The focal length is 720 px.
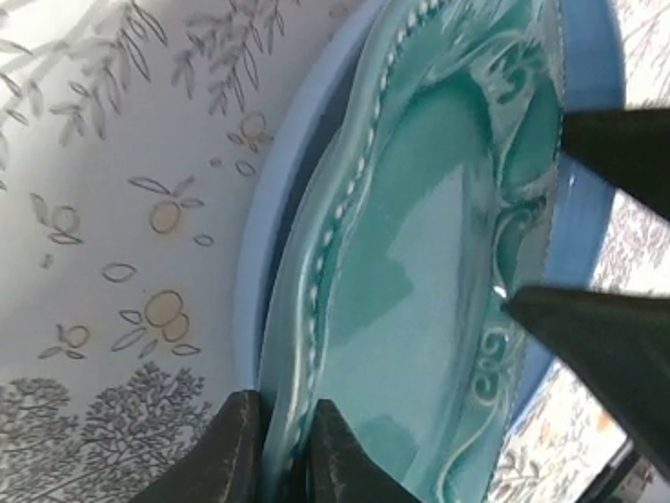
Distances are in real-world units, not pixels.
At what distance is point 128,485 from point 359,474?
0.372 ft

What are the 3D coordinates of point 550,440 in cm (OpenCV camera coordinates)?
(13.1, 11.4, 43.1)

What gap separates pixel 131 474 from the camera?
18.7 cm

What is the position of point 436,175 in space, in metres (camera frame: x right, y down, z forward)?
(0.027, -0.020, 0.198)

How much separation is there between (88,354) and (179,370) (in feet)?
0.099

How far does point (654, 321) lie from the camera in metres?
0.191

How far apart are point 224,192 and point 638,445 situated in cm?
14.5

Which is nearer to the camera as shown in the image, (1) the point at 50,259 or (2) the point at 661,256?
(1) the point at 50,259

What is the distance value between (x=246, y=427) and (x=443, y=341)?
4.48 inches

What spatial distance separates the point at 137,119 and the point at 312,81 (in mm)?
51

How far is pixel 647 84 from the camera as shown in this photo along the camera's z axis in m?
0.371

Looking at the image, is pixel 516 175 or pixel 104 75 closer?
pixel 104 75

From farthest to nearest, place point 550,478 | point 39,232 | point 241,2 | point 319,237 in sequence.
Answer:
point 550,478 > point 241,2 > point 39,232 > point 319,237

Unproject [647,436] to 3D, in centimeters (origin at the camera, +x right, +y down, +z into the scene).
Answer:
(9.3, 5.5, 21.4)

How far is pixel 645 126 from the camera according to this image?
254 mm

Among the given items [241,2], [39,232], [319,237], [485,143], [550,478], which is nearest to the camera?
[319,237]

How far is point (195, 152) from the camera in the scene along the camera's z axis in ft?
0.575

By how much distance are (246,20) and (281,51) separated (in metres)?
0.014

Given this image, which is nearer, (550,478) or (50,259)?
(50,259)

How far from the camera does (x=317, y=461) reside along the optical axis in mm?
104

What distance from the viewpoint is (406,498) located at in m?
0.089

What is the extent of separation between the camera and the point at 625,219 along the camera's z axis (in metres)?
0.406

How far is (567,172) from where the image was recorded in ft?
0.961
